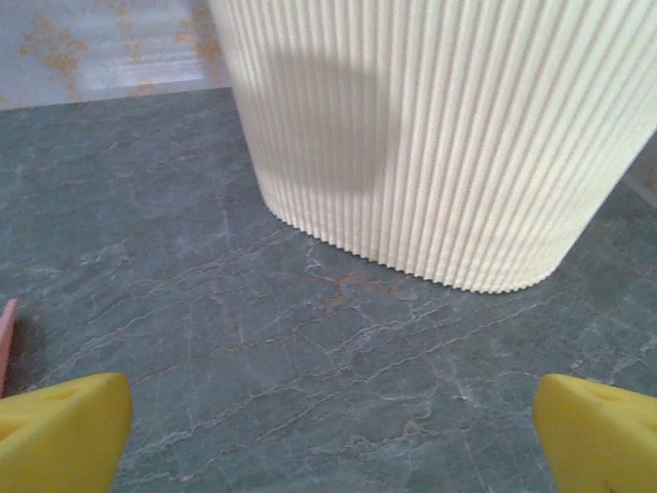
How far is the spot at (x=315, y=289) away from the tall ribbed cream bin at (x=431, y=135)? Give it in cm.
10 centimeters
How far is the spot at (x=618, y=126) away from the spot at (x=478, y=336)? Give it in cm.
10 centimeters
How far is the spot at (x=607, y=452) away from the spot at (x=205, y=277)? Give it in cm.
19 centimeters
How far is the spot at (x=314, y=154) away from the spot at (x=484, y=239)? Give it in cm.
9 centimeters
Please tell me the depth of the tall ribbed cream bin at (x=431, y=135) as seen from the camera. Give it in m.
0.15 meters
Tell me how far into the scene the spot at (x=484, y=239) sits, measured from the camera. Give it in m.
0.18 meters
